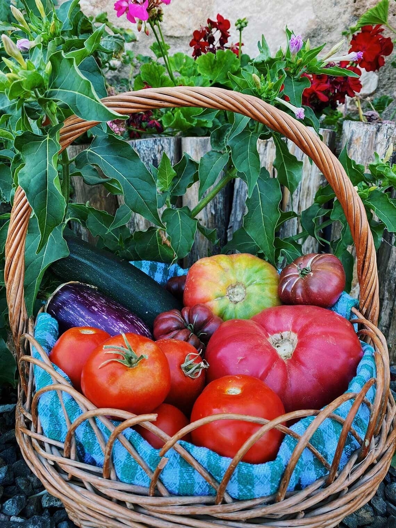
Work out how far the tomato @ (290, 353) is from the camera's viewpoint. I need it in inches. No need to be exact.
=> 21 inches.
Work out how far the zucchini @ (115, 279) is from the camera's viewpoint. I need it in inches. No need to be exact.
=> 25 inches.
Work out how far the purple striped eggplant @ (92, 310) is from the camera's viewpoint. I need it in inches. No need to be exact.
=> 23 inches.
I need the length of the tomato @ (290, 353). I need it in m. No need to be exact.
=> 0.12 meters.
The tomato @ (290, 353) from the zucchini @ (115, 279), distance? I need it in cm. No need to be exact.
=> 21 centimeters.
